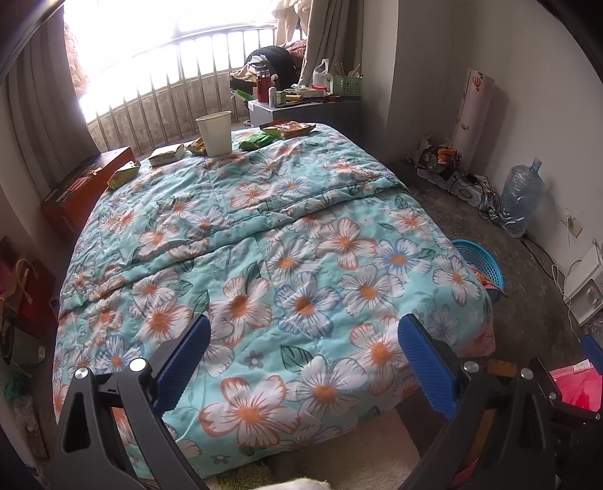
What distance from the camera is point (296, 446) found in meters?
0.150

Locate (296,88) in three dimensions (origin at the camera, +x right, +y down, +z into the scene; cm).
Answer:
(-2.7, -91.6, 104.7)

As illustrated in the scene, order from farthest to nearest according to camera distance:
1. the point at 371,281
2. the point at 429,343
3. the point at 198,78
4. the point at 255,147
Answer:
the point at 198,78, the point at 255,147, the point at 371,281, the point at 429,343

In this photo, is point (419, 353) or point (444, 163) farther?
point (444, 163)

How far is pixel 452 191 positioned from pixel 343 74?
3.085ft

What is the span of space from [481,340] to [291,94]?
4.310 feet

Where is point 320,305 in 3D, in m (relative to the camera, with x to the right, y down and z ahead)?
(0.019, 0.050, 0.220)

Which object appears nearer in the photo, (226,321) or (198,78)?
(226,321)

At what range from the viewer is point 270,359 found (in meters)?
0.186

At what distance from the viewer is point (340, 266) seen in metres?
0.248

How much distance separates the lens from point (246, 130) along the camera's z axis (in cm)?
50.9

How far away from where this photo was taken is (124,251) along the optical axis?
0.257 m

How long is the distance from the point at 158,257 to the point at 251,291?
0.135 meters

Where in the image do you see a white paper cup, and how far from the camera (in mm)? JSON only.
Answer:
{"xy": [215, 133], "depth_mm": 378}

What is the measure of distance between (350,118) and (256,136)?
96.0 centimetres

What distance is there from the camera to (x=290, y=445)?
0.146 meters

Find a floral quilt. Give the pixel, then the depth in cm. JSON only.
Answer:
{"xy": [264, 245], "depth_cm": 27.1}

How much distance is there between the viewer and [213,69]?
1.508 m

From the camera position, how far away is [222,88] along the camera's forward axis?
170.3 centimetres
